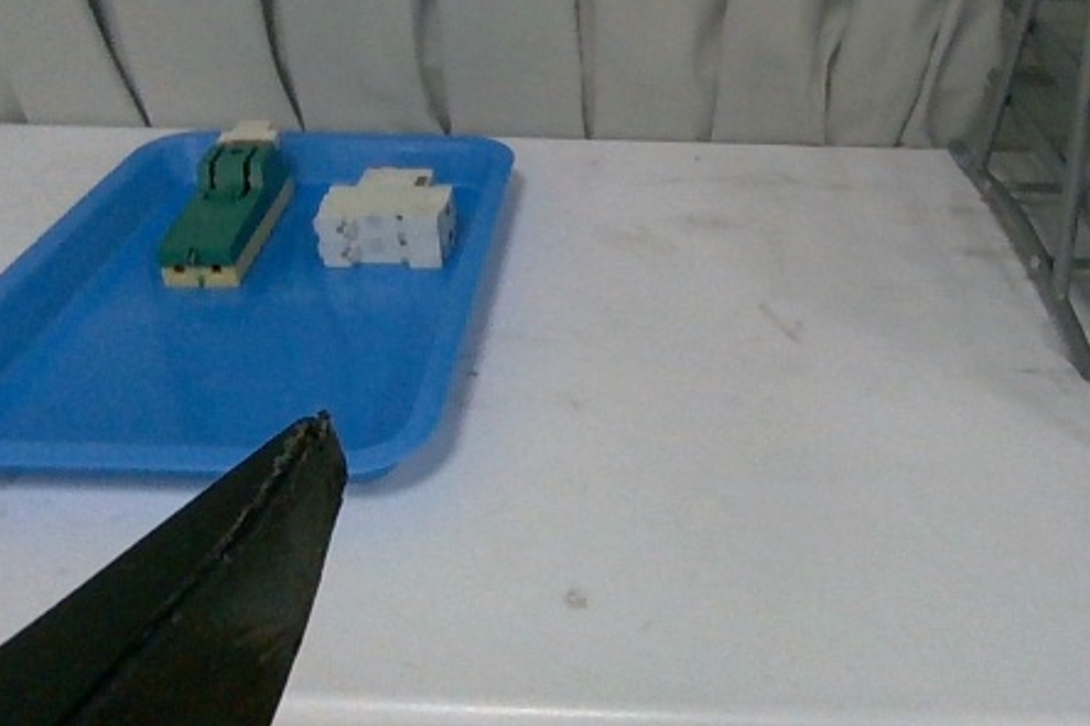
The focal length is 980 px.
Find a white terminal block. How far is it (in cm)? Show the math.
Pixel: (386, 224)
Edge pixels: (315, 218), (455, 218)
Size in the image = 455 - 315 = 140 px
Physical size ≈ 8.4 cm
Distance = focal length * physical size / size in the image = 980 * 8.4 / 140 = 58.8 cm
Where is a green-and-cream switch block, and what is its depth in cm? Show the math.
Pixel: (227, 214)
Edge pixels: (193, 194), (270, 232)
Size in the image = sqrt((270 - 193)^2 + (232 - 194)^2) = 86 px
Physical size ≈ 5.4 cm
Distance = focal length * physical size / size in the image = 980 * 5.4 / 86 = 61.5 cm
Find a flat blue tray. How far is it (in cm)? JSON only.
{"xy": [23, 381], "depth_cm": 51.0}
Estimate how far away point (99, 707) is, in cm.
6.3
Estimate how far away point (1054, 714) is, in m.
0.359
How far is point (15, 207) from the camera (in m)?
0.664
